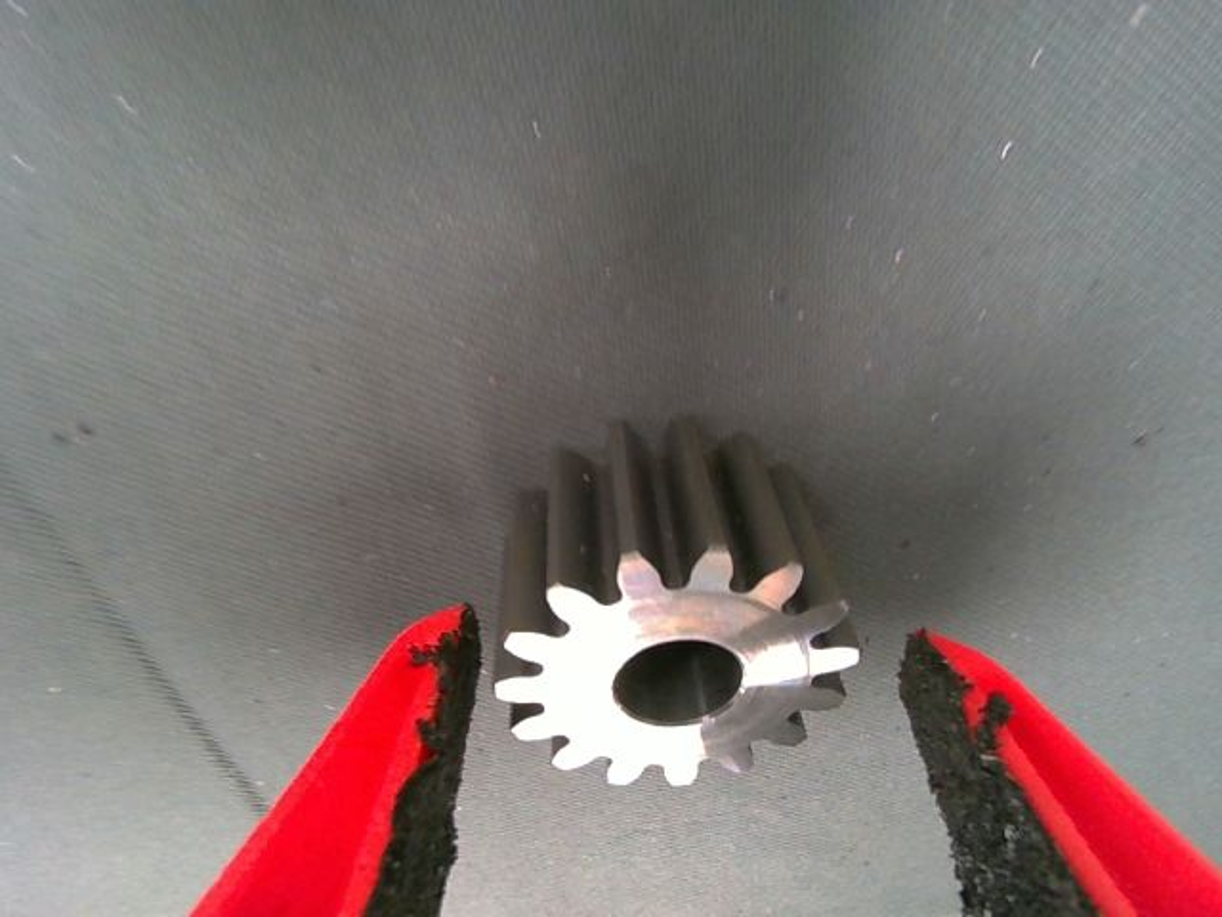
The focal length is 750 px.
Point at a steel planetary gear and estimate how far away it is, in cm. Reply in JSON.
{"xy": [676, 625], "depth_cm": 8.0}
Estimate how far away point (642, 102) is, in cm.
7.1
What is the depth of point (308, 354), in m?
0.08
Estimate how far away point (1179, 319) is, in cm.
9.0
